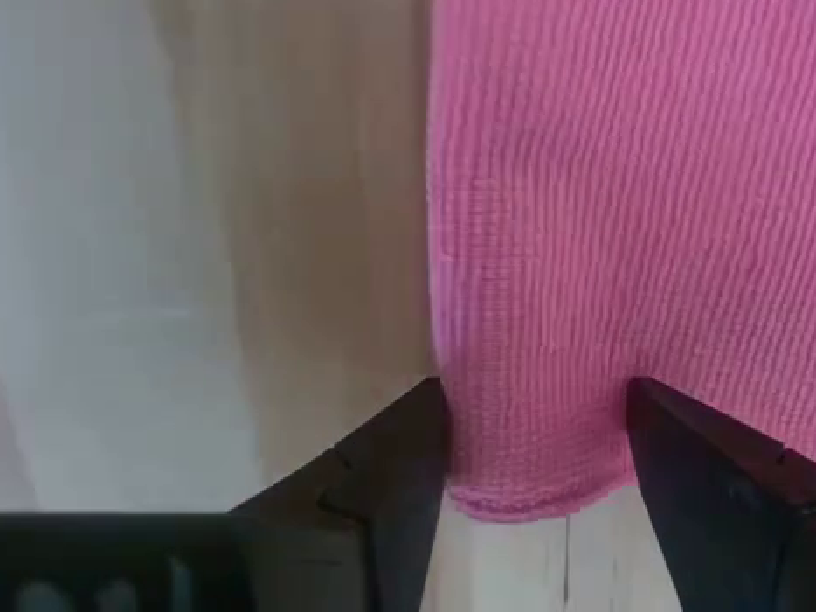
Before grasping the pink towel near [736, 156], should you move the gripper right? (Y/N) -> Y
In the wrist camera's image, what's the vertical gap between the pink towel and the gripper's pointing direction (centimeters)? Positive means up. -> 4.5
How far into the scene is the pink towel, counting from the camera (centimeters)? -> 9.8
